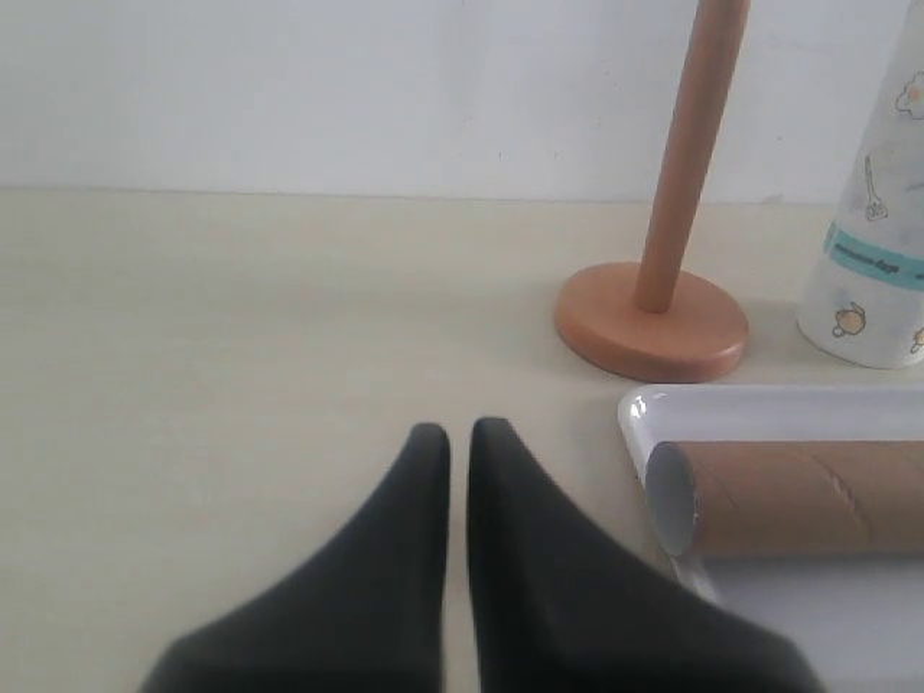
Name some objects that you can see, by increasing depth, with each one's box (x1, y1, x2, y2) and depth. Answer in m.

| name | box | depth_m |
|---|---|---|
| brown cardboard tube | [645, 442, 924, 557] | 0.297 |
| white tray | [619, 385, 924, 693] | 0.307 |
| white paper towel roll | [798, 0, 924, 368] | 0.460 |
| copper paper towel holder | [554, 0, 749, 383] | 0.474 |

